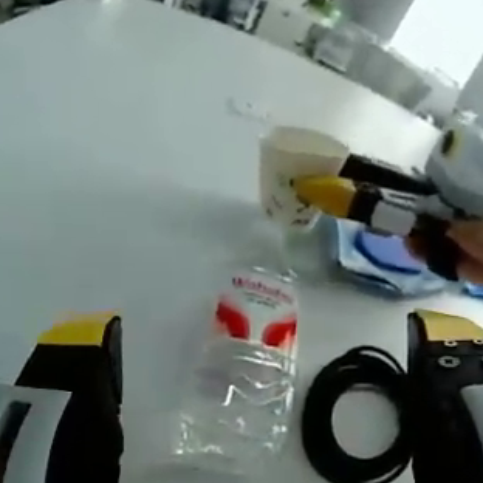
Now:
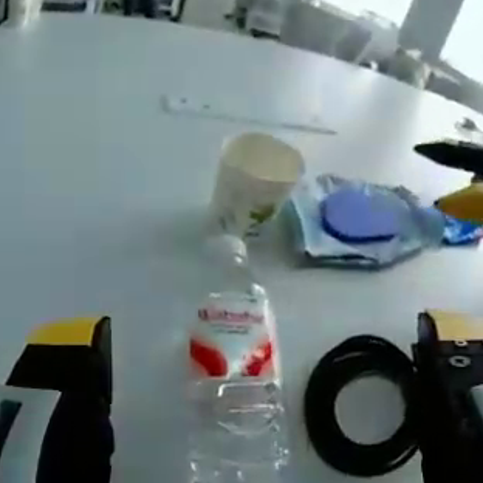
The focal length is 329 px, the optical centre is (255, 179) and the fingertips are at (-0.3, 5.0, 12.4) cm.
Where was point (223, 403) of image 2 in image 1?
[237, 368]
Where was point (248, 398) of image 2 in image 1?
[260, 372]
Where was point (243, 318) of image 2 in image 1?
[274, 293]
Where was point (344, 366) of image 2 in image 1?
[346, 375]
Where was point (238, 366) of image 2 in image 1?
[260, 334]
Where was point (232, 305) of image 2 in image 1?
[267, 280]
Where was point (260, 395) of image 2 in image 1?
[272, 372]
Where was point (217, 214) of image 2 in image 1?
[263, 205]
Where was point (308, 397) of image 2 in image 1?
[308, 405]
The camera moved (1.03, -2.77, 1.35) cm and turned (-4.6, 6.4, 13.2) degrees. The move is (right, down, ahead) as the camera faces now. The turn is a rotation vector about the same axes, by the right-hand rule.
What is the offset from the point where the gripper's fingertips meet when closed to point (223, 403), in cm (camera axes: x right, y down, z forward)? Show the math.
Match in image 1: (237, 368)
Lens distortion: too large to triangulate
Estimated depth: about 13.0 cm
Right of the camera: about -1.5 cm
Down from the camera: about 10.7 cm
Offset = (right, down, depth) - fingertips = (-1.5, 10.7, 13.0) - (-0.3, 5.0, 12.4) = (-1.2, 5.7, 0.6) cm
Between the fingers? no
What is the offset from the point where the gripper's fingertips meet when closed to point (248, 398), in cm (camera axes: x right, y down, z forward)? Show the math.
Match in image 1: (260, 372)
Lens distortion: too large to triangulate
Estimated depth: about 13.4 cm
Right of the camera: about -0.3 cm
Down from the camera: about 10.6 cm
Offset = (right, down, depth) - fingertips = (-0.3, 10.6, 13.4) - (-0.3, 5.0, 12.4) = (0.0, 5.6, 1.0) cm
Between the fingers? no
